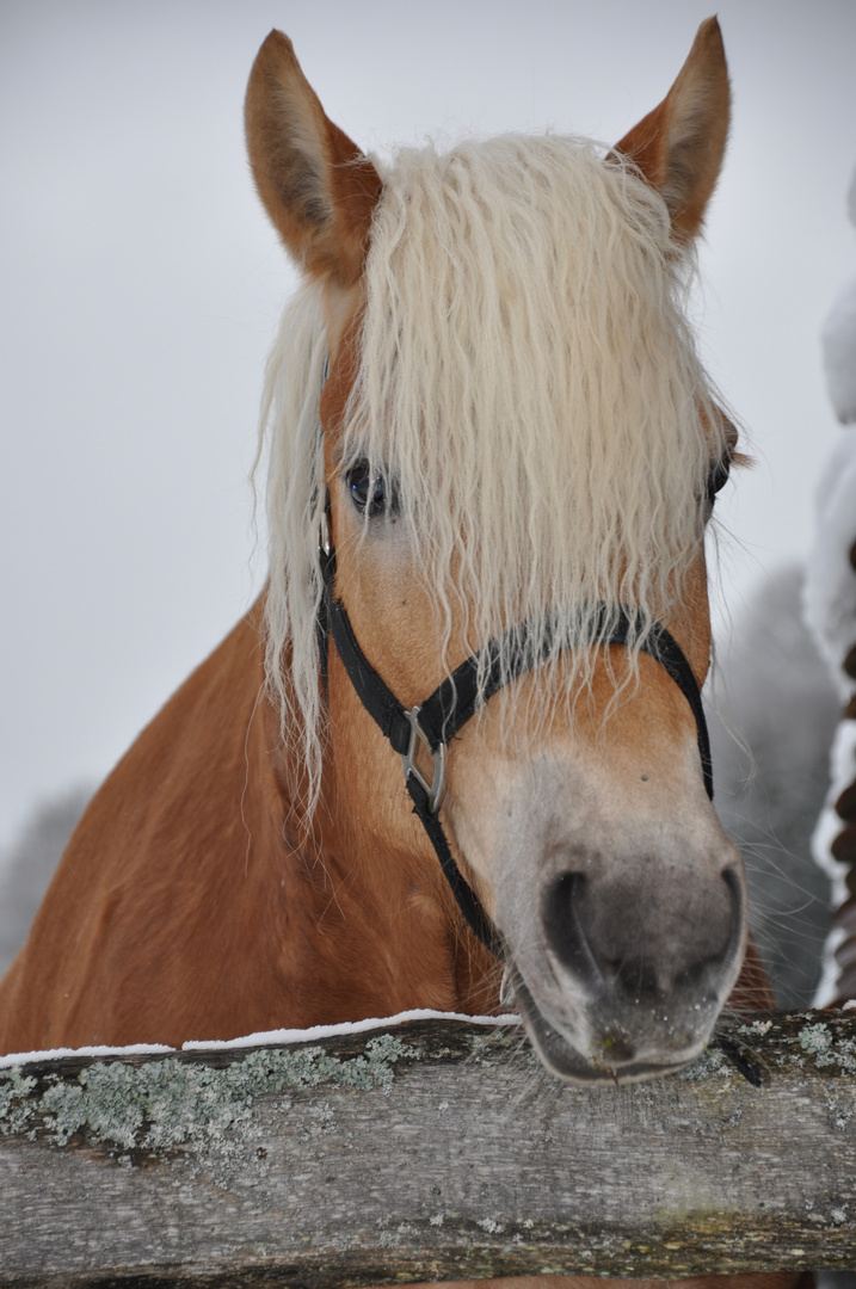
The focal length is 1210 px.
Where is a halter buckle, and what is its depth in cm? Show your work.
Position in the image: (435, 756)
Opposite edges: (410, 711), (436, 812)
Size in pixels = sqrt((436 - 410)**2 + (812 - 711)**2) = 104 px
Real size ~ 6.0 cm
Depth = focal length * real size / size in pixels = 1210 * 6.0 / 104 = 69.8 cm
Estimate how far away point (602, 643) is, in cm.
64.3
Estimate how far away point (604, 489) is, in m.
0.653
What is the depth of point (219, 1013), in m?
0.859
